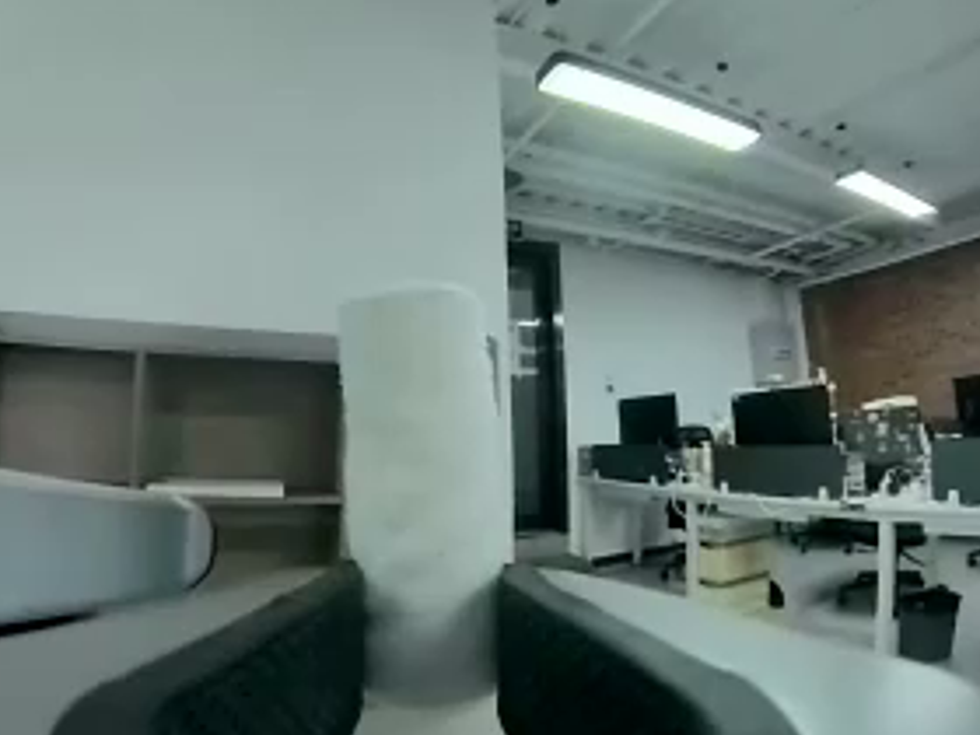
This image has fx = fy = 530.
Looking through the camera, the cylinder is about 102 mm away.
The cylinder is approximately 34 mm in width.
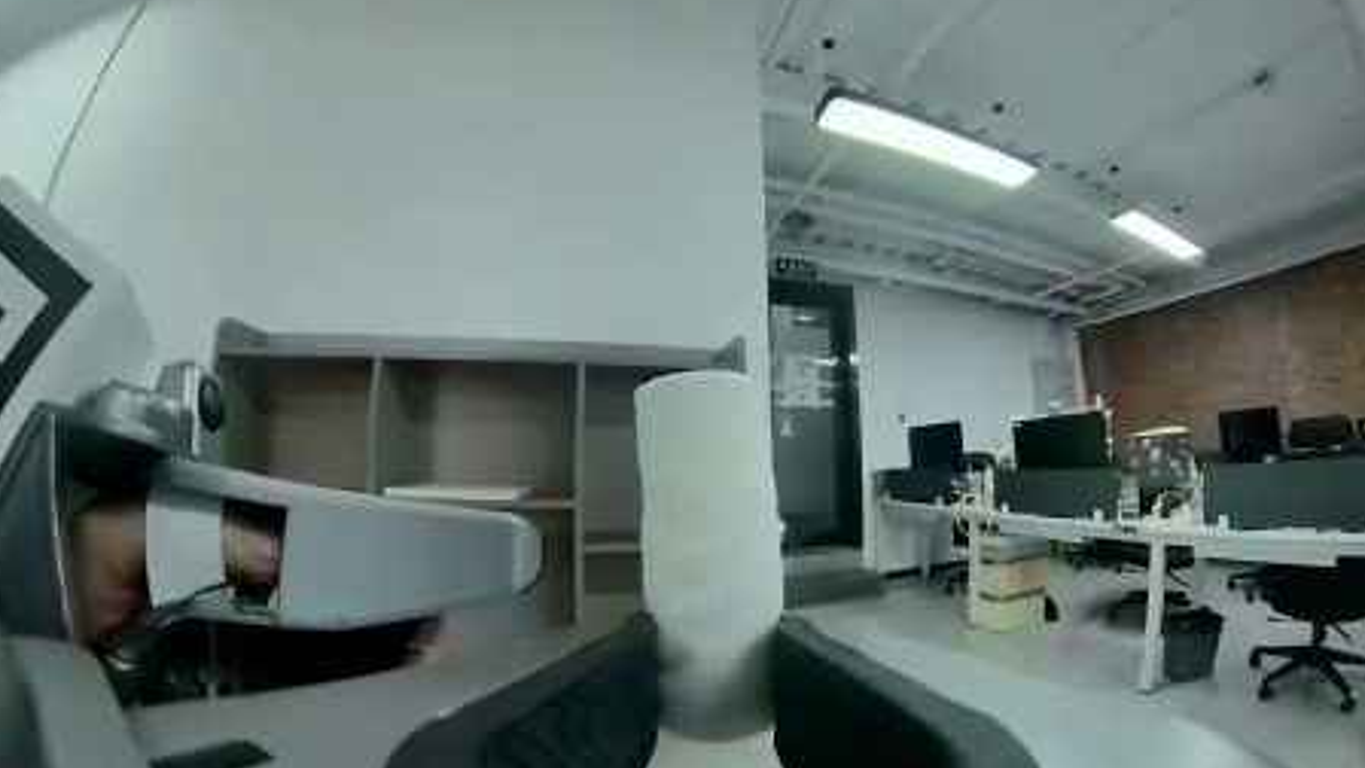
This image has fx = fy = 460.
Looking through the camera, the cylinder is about 103 mm away.
